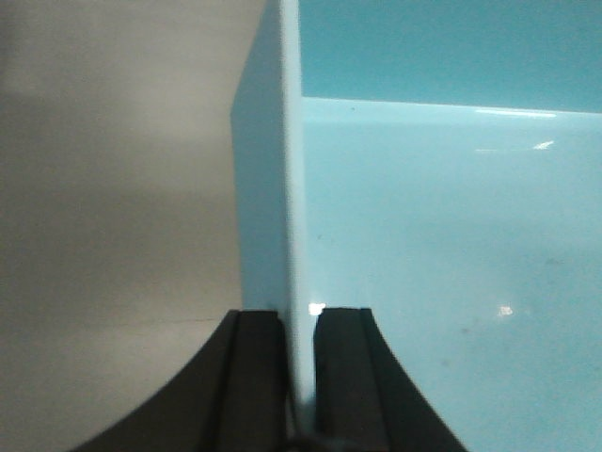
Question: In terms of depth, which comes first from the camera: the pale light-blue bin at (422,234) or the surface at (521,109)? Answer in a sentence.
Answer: The pale light-blue bin at (422,234) is in front.

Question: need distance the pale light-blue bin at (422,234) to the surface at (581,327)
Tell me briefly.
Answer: About 9.4 centimetres.

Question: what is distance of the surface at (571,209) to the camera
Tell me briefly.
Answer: 23.8 centimetres.

